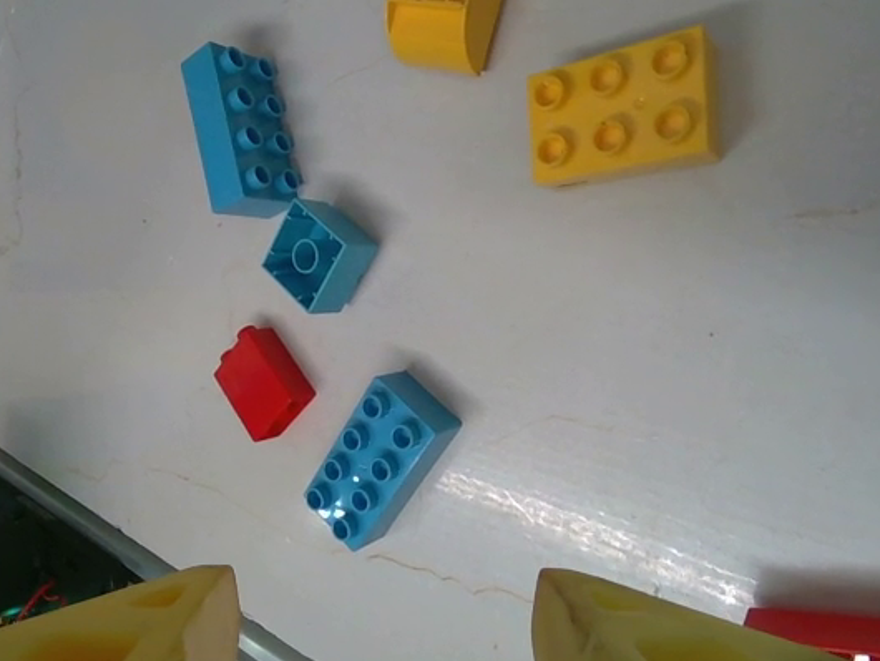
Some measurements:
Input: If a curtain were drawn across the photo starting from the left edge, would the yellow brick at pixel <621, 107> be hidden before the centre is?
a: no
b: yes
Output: a
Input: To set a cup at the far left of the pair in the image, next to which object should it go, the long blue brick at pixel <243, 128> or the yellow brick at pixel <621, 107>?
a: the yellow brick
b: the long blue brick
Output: b
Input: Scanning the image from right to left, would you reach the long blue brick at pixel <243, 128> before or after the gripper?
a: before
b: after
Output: b
